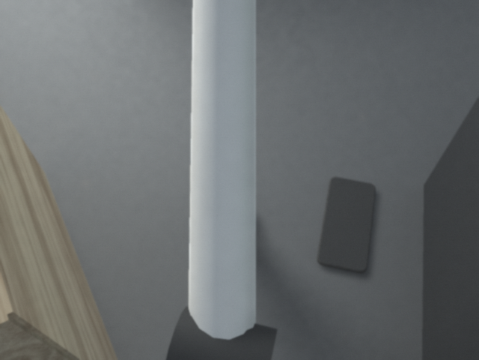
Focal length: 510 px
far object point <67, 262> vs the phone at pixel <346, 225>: the phone at pixel <346, 225>
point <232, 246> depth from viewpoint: 0.30 metres
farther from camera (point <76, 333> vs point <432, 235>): point <432, 235>
